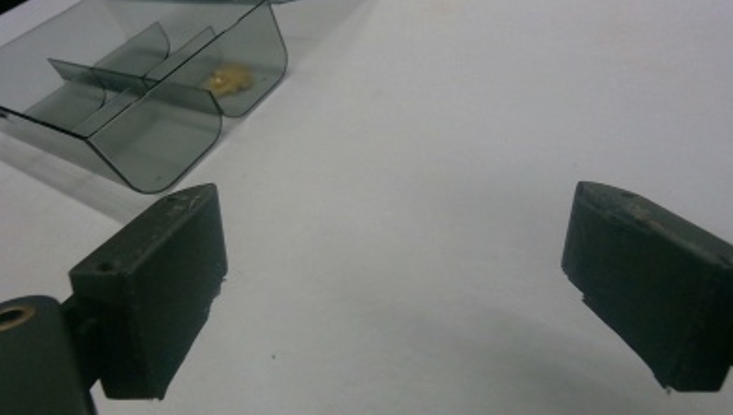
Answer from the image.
**Question:** Estimate the camera's range to the tinted wall @ 230,77. [cm]
(Use 'None' if it's out of view.)
**Answer:** 21.5 cm

